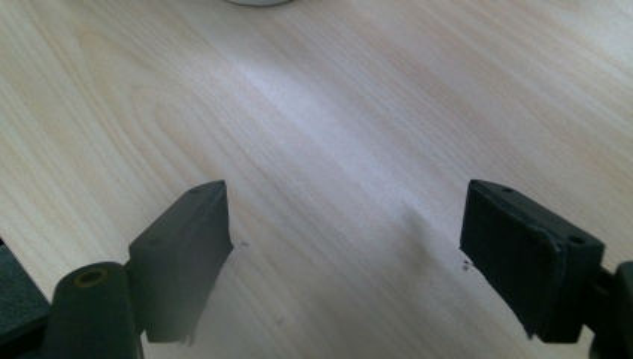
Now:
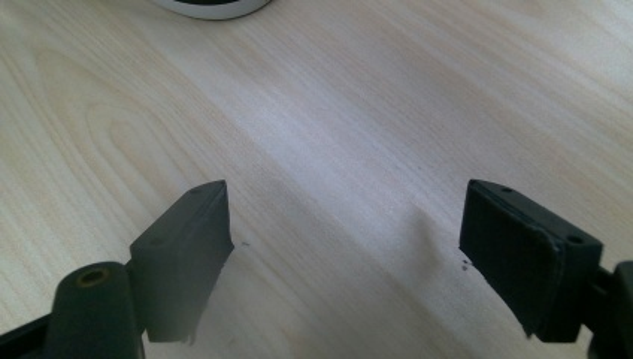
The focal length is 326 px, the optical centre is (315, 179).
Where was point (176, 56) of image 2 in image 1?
[219, 40]
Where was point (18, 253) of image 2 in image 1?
[71, 231]
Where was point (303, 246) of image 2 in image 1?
[348, 229]
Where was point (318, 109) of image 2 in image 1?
[361, 97]
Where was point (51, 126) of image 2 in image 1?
[97, 108]
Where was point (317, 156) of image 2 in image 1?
[360, 143]
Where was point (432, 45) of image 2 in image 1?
[470, 37]
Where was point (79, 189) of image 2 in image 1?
[127, 170]
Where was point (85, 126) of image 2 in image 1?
[131, 108]
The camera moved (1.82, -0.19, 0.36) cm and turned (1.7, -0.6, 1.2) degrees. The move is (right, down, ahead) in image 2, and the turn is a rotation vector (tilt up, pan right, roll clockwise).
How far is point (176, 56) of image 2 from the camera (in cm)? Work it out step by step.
In image 1: (219, 40)
Lens distortion: small
Corrected for the turn = (219, 40) rotated by (-1.7, 0.6, -1.2) degrees = (221, 54)
Parallax in x = 221 − 176 = 45 px
Pixels from centre = 221 − 315 = -94 px
Depth = (focal length × move right − pixels from centre × move ahead) / parallax = (326 × 1.82 − (-94) × 0.36) / 45 = (593.32 − (-33.84)) / 45 = 627.16 / 45 = 13.9 cm
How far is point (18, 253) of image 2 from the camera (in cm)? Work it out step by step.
In image 1: (71, 231)
Lens distortion: small
Corrected for the turn = (71, 231) rotated by (-1.7, 0.6, -1.2) degrees = (76, 246)
Parallax in x = 76 − 18 = 58 px
Pixels from centre = 76 − 315 = -239 px
Depth = (focal length × move right − pixels from centre × move ahead) / parallax = (326 × 1.82 − (-239) × 0.36) / 58 = (593.32 − (-86.04)) / 58 = 679.36 / 58 = 11.7 cm
